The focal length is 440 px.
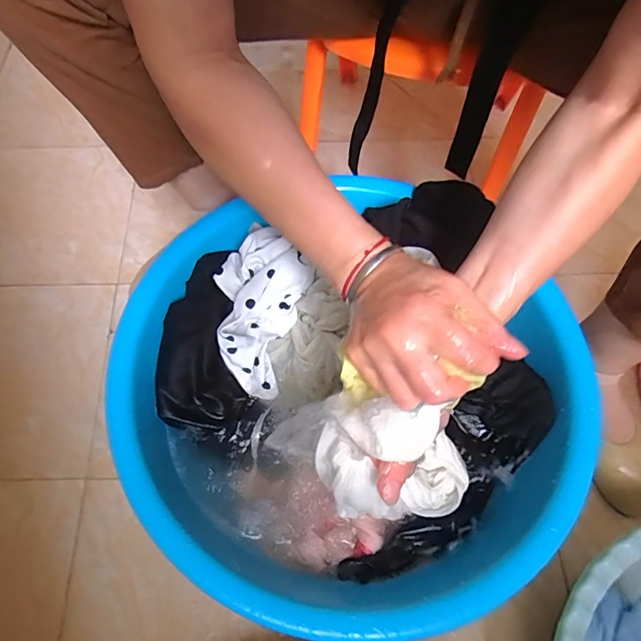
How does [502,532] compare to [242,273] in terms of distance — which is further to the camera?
[242,273]

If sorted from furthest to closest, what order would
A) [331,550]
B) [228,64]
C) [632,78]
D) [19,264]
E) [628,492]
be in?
[19,264], [628,492], [331,550], [228,64], [632,78]

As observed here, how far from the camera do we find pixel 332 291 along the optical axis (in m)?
0.495

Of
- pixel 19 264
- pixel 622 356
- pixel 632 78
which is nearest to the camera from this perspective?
pixel 632 78

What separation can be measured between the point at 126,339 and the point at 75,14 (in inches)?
11.17

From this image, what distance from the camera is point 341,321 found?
0.490 m

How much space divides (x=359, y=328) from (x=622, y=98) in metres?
0.231

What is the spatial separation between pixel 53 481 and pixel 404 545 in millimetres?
452

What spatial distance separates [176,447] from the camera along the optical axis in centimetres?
49.2

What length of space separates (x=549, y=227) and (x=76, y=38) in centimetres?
39.7

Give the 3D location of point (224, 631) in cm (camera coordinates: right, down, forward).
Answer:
(-11.2, 36.4, 48.5)

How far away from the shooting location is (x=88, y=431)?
584 mm

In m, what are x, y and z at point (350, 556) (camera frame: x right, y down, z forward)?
(0.031, 0.249, 0.451)

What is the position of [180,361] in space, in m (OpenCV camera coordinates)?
(-0.162, 0.048, 0.498)

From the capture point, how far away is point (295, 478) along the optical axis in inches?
19.12

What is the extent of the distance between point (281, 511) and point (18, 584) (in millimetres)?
341

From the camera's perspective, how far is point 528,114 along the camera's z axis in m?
0.619

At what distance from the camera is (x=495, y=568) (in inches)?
15.15

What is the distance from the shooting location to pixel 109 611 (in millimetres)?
486

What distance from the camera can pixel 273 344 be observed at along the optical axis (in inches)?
20.64

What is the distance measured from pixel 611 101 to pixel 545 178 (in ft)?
0.191

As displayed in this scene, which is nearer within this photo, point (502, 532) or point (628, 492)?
point (502, 532)

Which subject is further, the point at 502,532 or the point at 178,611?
the point at 178,611
